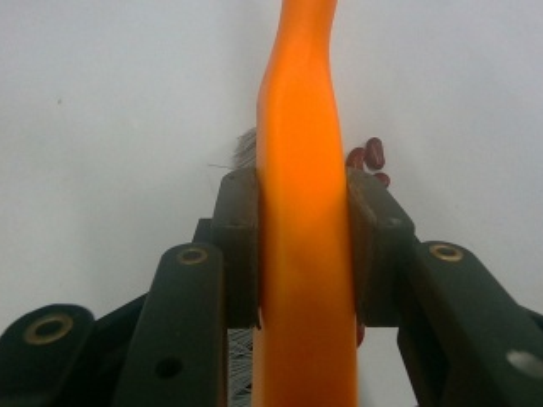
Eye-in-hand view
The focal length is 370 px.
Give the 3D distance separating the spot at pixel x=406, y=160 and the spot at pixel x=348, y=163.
27 millimeters

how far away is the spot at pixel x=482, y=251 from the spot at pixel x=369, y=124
74 millimeters

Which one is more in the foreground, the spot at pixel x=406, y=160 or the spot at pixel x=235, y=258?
The spot at pixel x=235, y=258

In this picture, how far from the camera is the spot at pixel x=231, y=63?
189 millimeters

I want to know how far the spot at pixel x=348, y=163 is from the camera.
165 millimeters

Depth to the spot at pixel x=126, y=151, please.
174 millimeters

